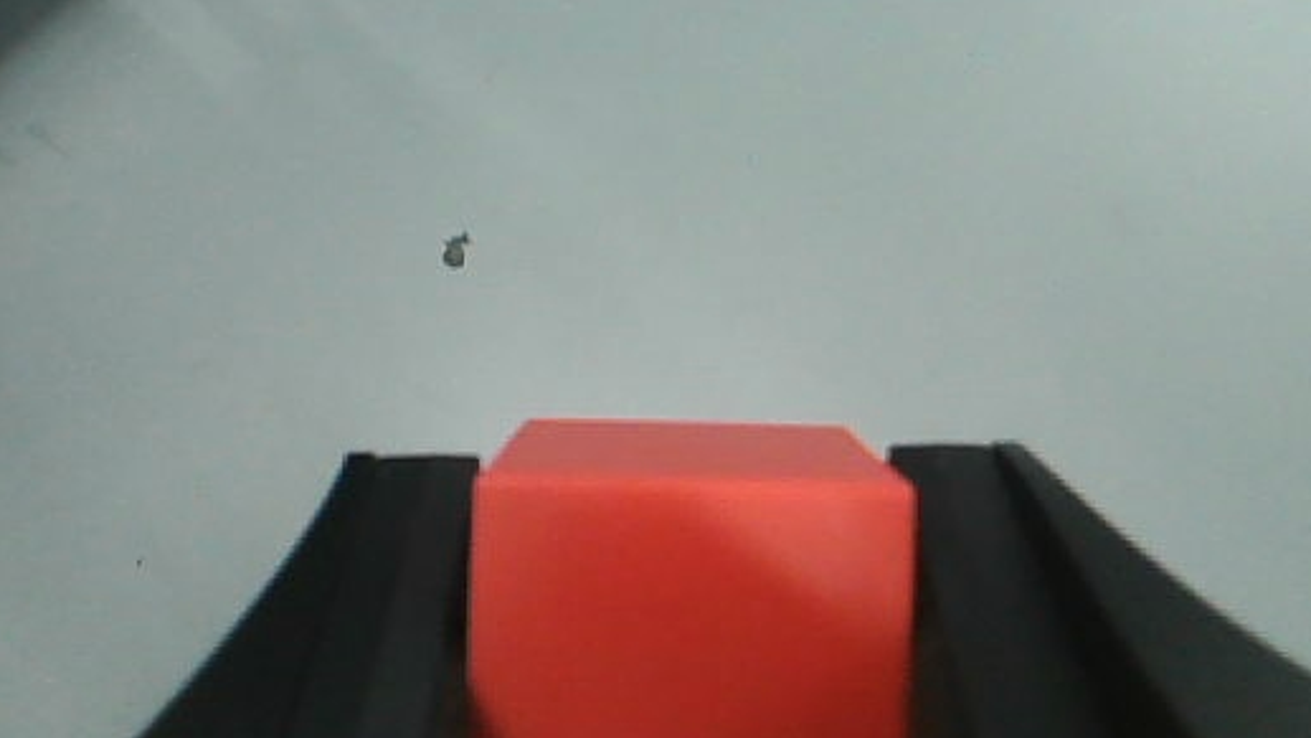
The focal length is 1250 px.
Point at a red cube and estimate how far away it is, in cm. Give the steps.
Pixel: (693, 589)
Edges: (472, 632), (909, 632)
Apparent size = 909 − 472 = 437 px
Physical size ≈ 3.1 cm
Depth = focal length × physical size ÷ apparent size = 1250 × 3.1 ÷ 437 = 8.9 cm
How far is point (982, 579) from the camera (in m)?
0.09
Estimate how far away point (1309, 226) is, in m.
1.16
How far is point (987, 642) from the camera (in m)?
0.08
